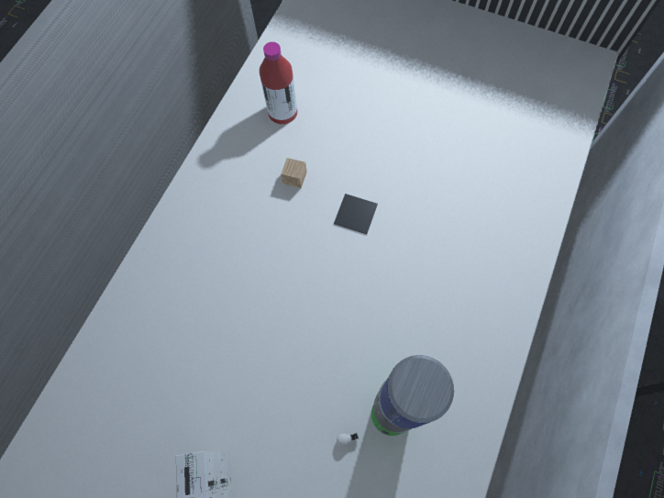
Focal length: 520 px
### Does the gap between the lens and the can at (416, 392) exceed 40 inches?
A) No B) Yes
A

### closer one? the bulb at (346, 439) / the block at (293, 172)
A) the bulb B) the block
A

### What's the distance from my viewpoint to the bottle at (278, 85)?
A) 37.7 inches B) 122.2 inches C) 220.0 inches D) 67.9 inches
A

